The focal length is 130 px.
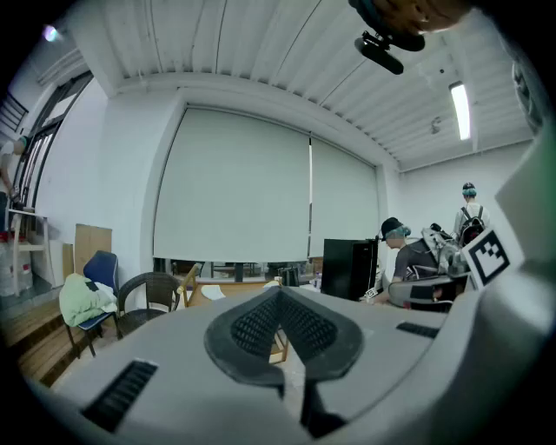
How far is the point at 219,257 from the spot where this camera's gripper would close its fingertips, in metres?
1.333

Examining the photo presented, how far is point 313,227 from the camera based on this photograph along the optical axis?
171.2 cm

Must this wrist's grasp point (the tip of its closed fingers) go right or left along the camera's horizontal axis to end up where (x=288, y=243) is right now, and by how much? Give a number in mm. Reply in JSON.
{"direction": "right", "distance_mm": 127}

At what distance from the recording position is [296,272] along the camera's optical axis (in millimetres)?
1474

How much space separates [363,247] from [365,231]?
3.888ft

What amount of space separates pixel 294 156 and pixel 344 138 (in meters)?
1.094

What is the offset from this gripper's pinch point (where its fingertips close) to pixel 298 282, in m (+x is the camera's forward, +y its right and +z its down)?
(1.324, 0.233, 0.643)

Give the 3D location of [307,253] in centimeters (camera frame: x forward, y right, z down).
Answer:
(164.4, 38.0, 40.4)

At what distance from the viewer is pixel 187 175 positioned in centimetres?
118.3

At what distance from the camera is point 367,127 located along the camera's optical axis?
1834 millimetres

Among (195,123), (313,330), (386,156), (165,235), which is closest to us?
(313,330)

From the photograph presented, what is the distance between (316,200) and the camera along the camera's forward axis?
1.769 metres

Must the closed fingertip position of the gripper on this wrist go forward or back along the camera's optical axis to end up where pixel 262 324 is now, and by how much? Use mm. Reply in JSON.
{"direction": "back", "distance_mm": 31}

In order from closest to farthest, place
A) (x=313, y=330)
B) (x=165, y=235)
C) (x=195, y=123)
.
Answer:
(x=313, y=330), (x=165, y=235), (x=195, y=123)

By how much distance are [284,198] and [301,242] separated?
0.589 metres

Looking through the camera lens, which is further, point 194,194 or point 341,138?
point 341,138

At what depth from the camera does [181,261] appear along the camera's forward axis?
161.9 cm

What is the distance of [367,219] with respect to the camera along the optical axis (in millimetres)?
2231

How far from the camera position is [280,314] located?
9.9 centimetres

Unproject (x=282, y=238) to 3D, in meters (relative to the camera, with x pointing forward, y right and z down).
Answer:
(1.532, 0.061, 0.195)

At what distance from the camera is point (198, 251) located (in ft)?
3.891

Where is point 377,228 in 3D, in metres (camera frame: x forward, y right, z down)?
(2.377, 2.101, 0.128)

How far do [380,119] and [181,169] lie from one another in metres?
3.115

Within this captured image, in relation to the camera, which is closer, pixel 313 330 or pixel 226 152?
pixel 313 330

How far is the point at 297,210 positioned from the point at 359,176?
1651 mm

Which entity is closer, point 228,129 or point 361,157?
point 228,129

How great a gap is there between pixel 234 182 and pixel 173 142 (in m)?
0.885
